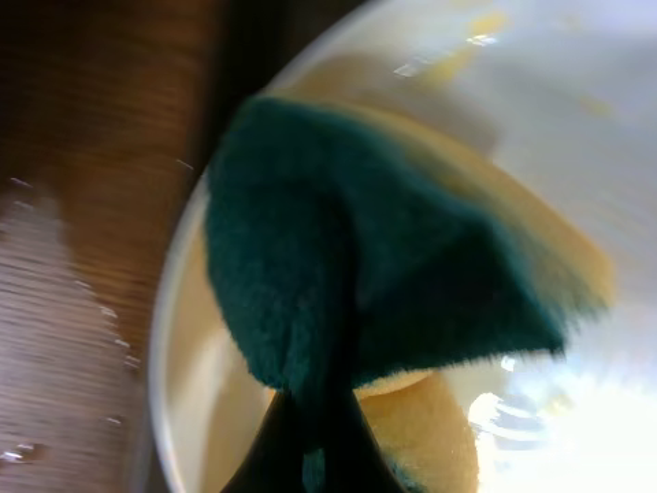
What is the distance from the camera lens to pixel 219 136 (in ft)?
0.348

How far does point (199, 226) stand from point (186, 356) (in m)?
0.034

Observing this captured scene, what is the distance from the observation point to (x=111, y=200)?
0.108 meters

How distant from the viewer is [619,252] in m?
0.119

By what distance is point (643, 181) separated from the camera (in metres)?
0.115

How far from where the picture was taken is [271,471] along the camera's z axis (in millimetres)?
59

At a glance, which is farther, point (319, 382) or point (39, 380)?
point (39, 380)

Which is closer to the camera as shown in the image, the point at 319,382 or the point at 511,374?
the point at 319,382

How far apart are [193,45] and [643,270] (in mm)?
129

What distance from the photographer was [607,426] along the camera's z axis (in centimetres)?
13.0

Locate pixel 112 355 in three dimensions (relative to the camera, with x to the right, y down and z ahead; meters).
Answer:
(-0.058, 0.029, 0.117)

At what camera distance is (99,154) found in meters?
0.106

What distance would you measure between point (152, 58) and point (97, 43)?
13mm

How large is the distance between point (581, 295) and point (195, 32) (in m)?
0.118

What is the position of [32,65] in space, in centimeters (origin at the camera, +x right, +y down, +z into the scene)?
(-6.9, -4.2, 10.1)

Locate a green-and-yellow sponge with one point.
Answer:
[386,247]

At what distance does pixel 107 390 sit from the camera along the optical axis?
11.9 cm

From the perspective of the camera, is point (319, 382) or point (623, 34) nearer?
point (319, 382)
